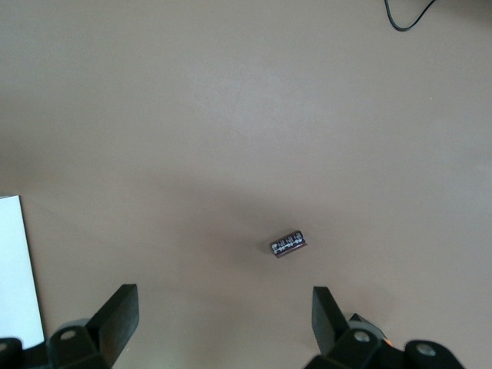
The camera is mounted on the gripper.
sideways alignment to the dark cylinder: Right 89 mm.
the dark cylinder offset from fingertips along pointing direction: 376 mm.
